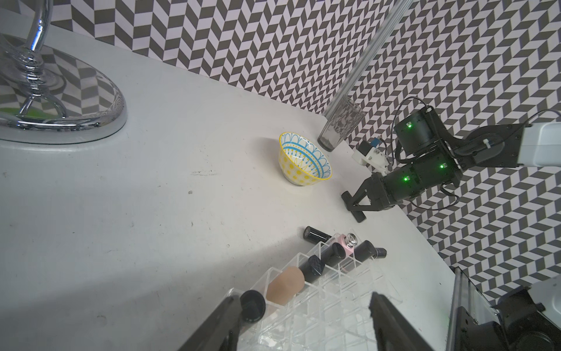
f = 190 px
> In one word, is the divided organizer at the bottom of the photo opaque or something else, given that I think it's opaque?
Transparent
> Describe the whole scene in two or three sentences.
A pale tabletop holds a patterned bowl, a clear divided organizer with small cylindrical items in it, and a shiny metal stand with a round base. A robot arm reaches in from the right, near some small objects on the table. The background is covered in a repeating geometric pattern.
> Are my fingertips within 8.4 cm of the point at (74, 284)? (yes/no)
No.
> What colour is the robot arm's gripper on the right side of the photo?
Mostly black
